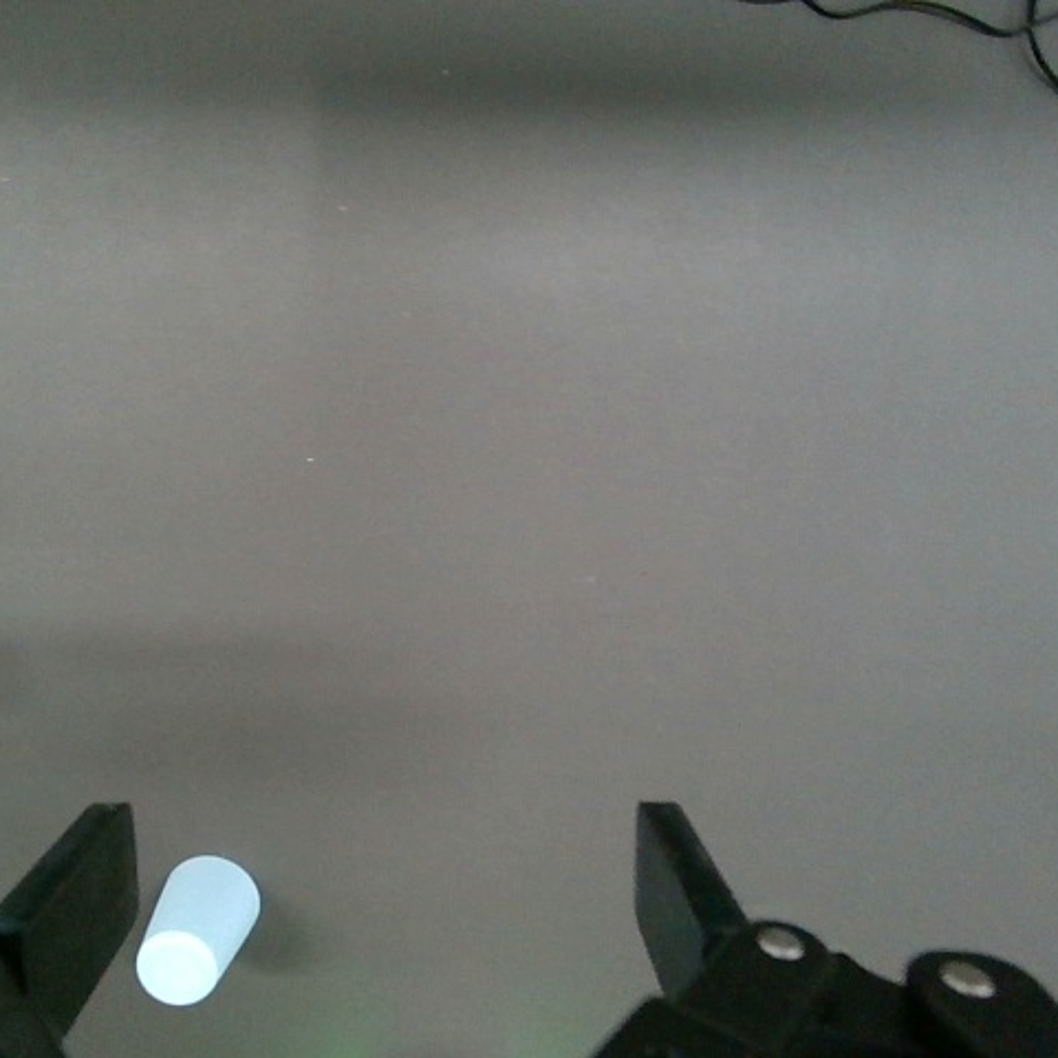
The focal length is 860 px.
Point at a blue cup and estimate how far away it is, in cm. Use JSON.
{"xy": [197, 931], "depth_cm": 58.6}
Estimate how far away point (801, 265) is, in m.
0.561
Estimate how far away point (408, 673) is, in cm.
62.3
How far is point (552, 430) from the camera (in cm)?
58.7
